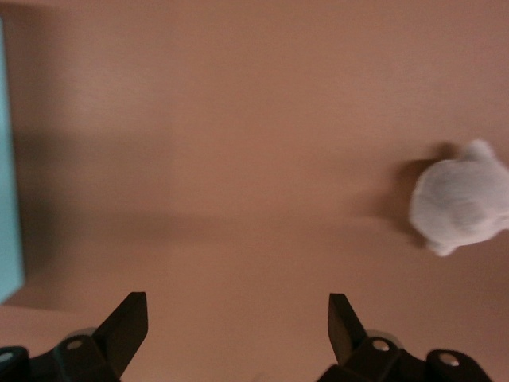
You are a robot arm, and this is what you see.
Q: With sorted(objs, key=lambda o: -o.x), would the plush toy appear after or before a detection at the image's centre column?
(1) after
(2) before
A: (2) before
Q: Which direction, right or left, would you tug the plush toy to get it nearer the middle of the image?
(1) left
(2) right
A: (1) left
